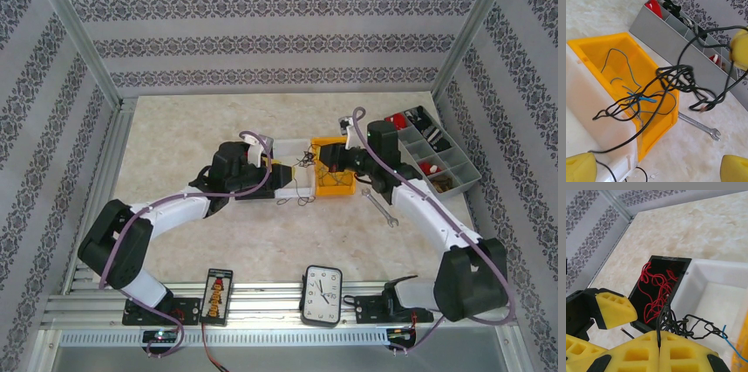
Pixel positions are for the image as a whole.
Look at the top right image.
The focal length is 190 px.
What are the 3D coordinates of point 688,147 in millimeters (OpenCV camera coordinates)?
(62, 111, 362)

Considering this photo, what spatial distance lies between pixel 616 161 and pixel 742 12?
555 mm

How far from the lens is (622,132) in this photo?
0.224m

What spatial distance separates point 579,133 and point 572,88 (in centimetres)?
6.2

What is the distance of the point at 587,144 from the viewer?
25.4 centimetres

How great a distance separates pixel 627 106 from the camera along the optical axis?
226 mm

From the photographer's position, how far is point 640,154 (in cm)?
24.5

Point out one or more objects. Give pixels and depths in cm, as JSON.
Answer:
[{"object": "yellow bin", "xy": [655, 127], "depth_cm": 28.9}]

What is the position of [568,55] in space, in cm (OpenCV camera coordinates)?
(-11.0, -4.4, 23.0)

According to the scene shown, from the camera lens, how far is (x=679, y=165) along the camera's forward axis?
0.324m

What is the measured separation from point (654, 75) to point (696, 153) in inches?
6.94

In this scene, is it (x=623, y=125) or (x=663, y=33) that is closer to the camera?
(x=623, y=125)

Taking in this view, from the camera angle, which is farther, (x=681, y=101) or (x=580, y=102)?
(x=681, y=101)

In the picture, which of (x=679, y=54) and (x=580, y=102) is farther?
(x=679, y=54)

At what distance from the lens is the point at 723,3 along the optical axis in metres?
0.581

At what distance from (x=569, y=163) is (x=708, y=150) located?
357 mm

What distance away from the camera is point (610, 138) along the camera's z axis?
241 millimetres

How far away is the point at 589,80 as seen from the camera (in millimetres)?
227
